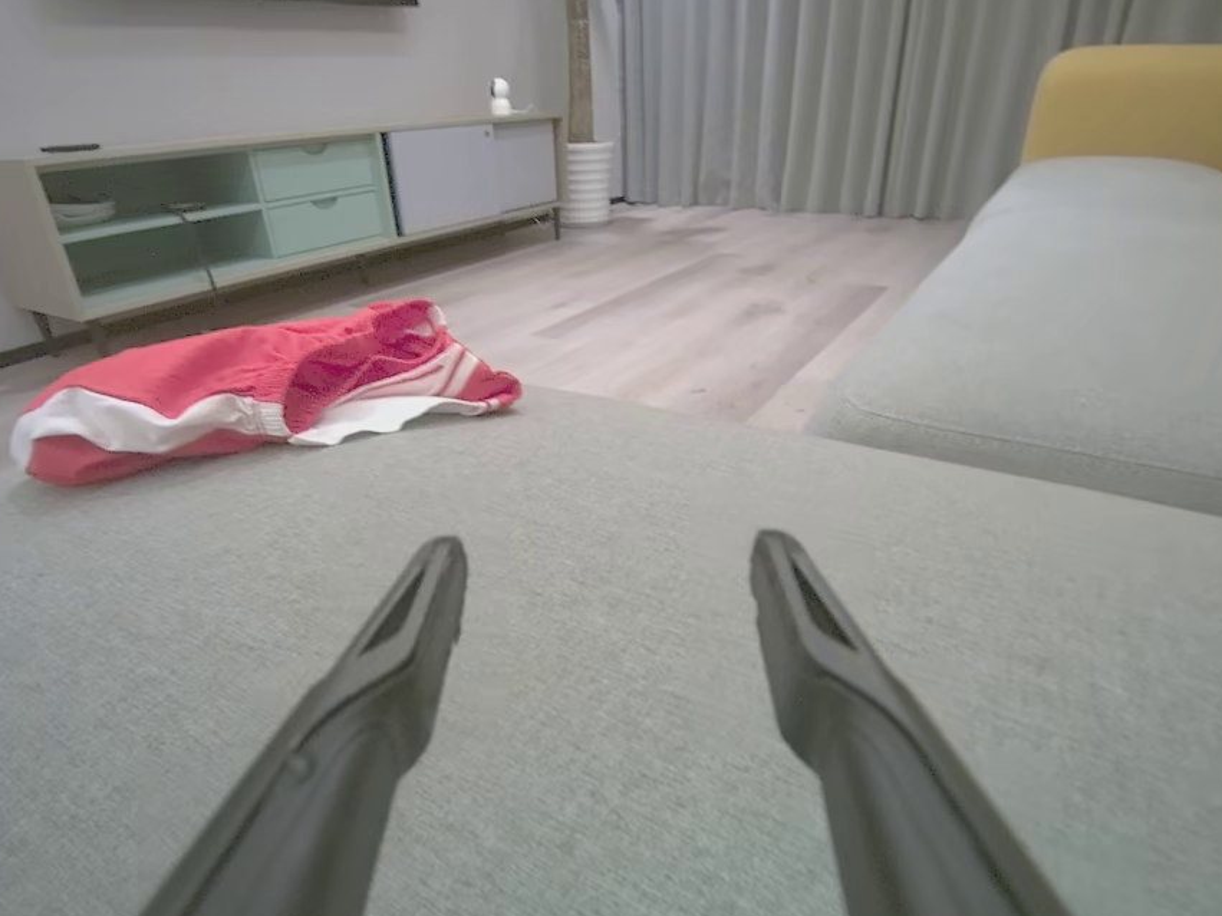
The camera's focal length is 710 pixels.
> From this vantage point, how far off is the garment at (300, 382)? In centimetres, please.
44.6 cm or so.
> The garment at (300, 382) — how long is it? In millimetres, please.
Probably 265 mm.
